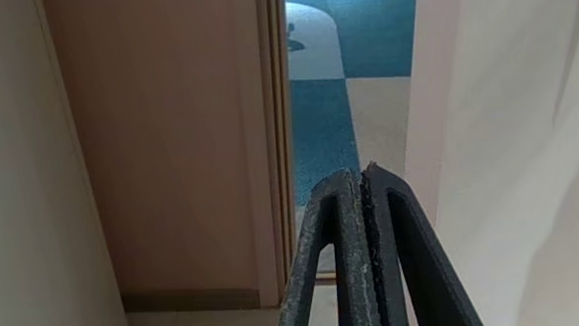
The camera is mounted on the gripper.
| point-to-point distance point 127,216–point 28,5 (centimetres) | 39.8 |
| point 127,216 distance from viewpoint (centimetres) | 110.9 |
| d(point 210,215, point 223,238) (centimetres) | 5.5 |
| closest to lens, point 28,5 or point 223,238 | point 28,5 |
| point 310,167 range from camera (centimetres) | 166.6 |
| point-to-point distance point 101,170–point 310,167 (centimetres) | 70.5 |
